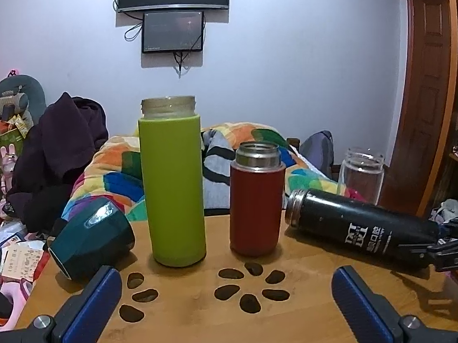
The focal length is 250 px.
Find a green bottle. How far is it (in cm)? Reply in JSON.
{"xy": [168, 126], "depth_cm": 21.3}
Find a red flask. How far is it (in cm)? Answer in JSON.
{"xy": [258, 170], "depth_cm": 25.1}
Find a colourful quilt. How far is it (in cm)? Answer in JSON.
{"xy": [113, 174], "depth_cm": 71.9}
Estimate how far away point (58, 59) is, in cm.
128.7
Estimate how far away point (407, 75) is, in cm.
175.1
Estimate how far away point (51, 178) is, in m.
0.759
